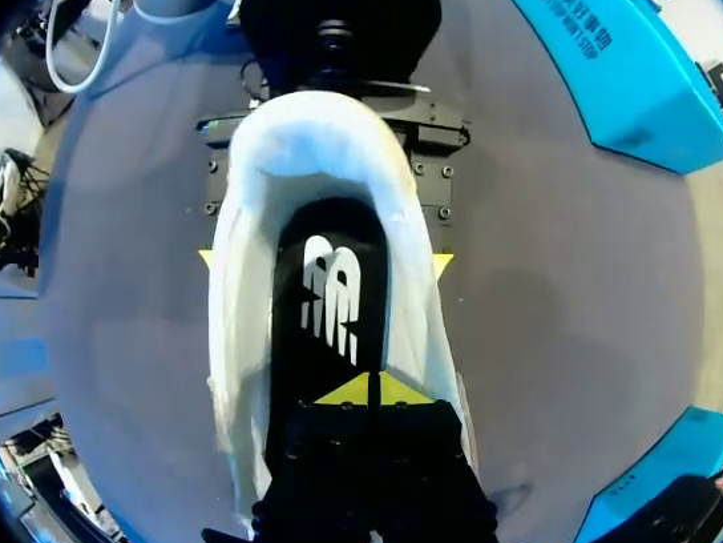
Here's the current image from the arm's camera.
Is the insole near <328, 284> nearer to the point the photo was taken from than the spot at <505, 375>?
yes

For the spot at <223, 457> and the spot at <266, 262>, whose distance to the camera is larger?
the spot at <223, 457>

How much deeper does the spot at <508, 140> sit in the image than the spot at <448, 135>? Round it.
3 inches

Is the spot at <578, 79> at less than 3 inches from the camera?
no

